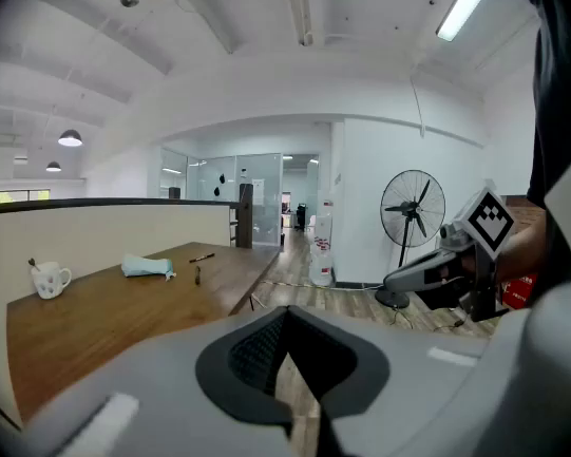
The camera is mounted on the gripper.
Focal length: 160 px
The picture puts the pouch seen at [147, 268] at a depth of 0.46 m.
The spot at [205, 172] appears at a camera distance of 4.21 m.
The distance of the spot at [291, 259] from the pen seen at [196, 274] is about 2.60 m.
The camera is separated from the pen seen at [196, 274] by 0.51 m.
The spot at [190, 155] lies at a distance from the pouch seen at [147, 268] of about 4.67 m.
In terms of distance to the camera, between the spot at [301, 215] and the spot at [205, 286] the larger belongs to the spot at [301, 215].
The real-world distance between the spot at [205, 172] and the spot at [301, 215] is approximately 3.06 m.
